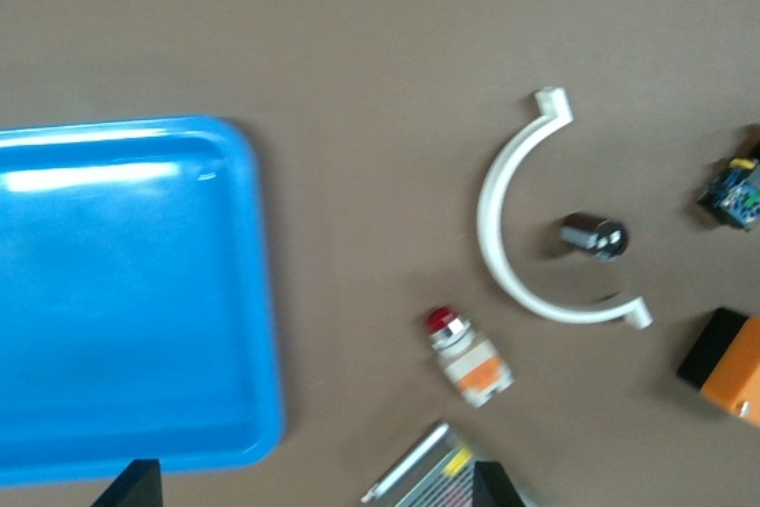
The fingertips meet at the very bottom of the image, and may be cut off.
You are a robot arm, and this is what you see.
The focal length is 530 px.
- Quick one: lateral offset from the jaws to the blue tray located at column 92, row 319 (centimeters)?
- 19.1 cm to the left.
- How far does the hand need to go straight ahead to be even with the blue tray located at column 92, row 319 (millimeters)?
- About 249 mm.
